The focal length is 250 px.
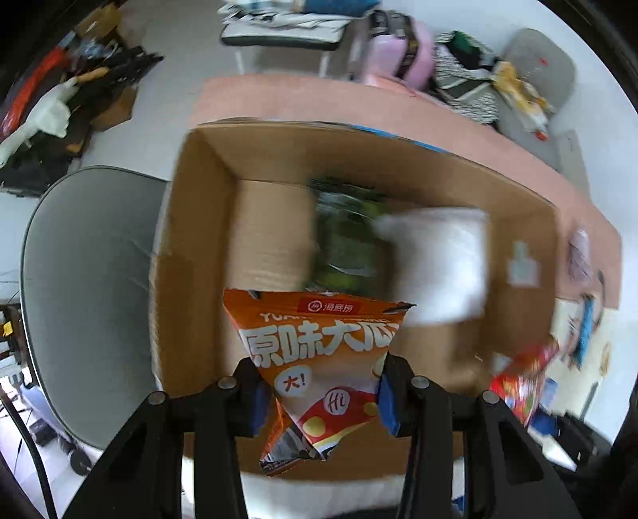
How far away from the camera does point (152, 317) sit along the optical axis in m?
0.135

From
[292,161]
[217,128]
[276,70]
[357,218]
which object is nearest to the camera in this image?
[217,128]

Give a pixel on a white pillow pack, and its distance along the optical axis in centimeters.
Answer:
(438, 258), 19.5 centimeters

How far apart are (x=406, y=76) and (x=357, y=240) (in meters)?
0.818

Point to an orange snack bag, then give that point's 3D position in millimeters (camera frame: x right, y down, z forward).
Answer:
[319,350], at (-1, 29, 87)

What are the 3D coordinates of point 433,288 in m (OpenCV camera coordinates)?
(0.097, 0.015, 0.197)

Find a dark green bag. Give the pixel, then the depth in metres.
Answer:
[343,230], 0.205 metres

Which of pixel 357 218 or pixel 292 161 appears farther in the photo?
pixel 357 218

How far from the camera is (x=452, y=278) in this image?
0.641 feet

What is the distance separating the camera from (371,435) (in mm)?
200

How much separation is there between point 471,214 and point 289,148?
0.191 meters

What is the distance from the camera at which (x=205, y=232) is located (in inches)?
7.59

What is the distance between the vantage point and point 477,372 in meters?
0.257

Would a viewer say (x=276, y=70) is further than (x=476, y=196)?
Yes

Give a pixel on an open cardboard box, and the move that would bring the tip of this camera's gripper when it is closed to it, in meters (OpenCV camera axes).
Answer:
(191, 224), offset (-0.100, -0.071, 0.036)

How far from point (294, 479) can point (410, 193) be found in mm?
275

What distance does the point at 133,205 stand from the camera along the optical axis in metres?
0.248

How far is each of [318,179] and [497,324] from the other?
26.7 cm

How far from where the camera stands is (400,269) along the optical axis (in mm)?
214

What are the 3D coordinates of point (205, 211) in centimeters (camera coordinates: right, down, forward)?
(-9.7, -5.1, 18.4)

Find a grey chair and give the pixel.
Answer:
[92, 280]

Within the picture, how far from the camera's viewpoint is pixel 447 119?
25.7 centimetres
